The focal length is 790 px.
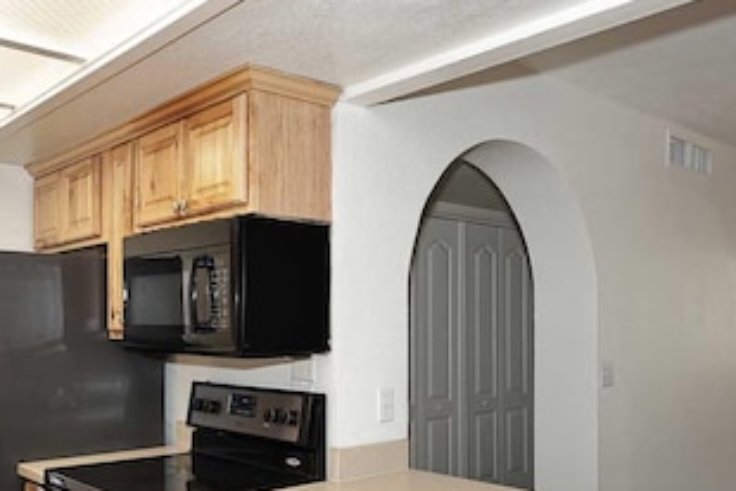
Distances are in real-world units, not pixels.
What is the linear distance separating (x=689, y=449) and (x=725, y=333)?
74cm

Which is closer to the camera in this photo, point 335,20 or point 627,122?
point 335,20

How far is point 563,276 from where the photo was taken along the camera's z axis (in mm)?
3323

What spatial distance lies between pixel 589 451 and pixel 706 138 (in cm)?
183

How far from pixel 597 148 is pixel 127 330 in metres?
2.03

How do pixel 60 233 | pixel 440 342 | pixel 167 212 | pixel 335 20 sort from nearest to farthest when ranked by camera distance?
pixel 335 20 < pixel 167 212 < pixel 60 233 < pixel 440 342

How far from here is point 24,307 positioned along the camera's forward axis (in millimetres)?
2746

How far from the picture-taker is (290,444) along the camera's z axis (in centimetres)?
254

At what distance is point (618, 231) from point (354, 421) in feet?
5.14

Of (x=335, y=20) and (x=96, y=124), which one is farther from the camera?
(x=96, y=124)

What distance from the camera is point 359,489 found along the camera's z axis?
92.7 inches

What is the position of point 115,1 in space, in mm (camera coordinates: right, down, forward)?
(-606, -579, 1931)

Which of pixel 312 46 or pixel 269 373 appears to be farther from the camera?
pixel 269 373

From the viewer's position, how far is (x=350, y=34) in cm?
206

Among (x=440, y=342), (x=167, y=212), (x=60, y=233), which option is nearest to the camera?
(x=167, y=212)

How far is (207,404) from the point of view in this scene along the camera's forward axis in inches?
115

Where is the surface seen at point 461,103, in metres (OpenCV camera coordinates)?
(0.33, -0.49, 2.85)

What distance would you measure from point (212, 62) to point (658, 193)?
234cm

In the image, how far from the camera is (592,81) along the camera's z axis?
3.20 metres

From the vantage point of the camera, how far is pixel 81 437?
9.48ft

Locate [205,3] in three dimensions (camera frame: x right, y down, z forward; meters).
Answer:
(-0.37, -0.54, 1.82)

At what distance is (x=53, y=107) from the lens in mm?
2632

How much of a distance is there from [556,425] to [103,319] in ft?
6.20
